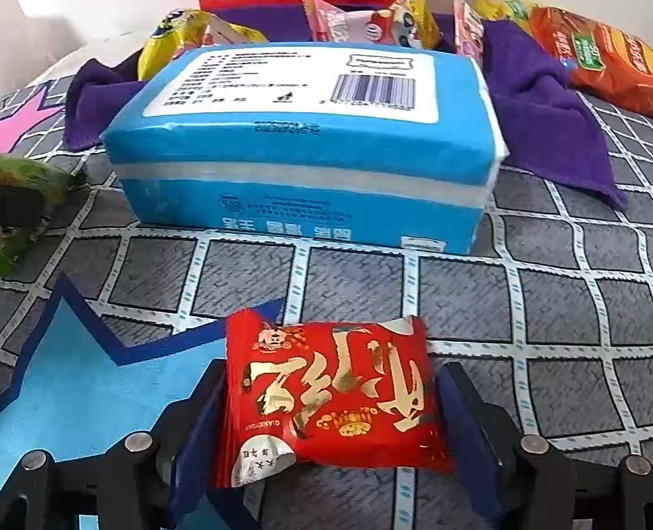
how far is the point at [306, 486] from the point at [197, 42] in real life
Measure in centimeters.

roughly 27.0 cm

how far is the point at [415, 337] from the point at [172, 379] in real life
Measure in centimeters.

roughly 8.3 cm

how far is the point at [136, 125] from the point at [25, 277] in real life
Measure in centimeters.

roughly 10.2 cm

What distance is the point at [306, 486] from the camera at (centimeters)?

roughly 9.4 cm

